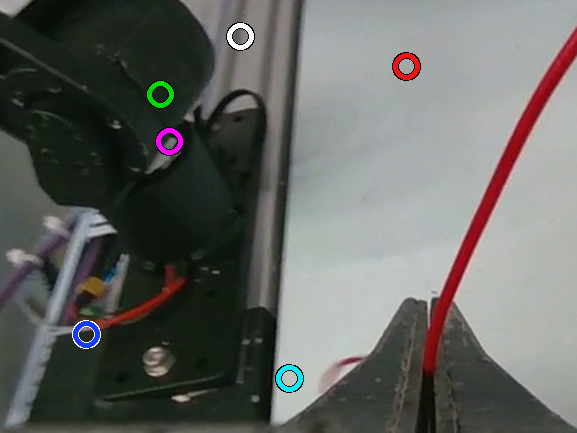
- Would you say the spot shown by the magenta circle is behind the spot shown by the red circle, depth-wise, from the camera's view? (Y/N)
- N
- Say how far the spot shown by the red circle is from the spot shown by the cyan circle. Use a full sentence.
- A string stretched from the spot shown by the red circle to the spot shown by the cyan circle would measure 9.1 in.
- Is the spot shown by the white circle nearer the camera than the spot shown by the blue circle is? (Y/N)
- N
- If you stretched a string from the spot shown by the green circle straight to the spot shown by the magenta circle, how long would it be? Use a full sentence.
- The spot shown by the magenta circle lies at a distance from the spot shown by the green circle of about 1.6 in.
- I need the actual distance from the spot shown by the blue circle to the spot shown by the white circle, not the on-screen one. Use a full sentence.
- The direct distance between the spot shown by the blue circle and the spot shown by the white circle works out to 10.6 in.
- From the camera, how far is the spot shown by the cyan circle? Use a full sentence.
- The spot shown by the cyan circle is at a depth of 12.2 in.
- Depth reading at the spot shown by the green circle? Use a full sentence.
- Looking through the camera, the spot shown by the green circle is about 11.5 in away.
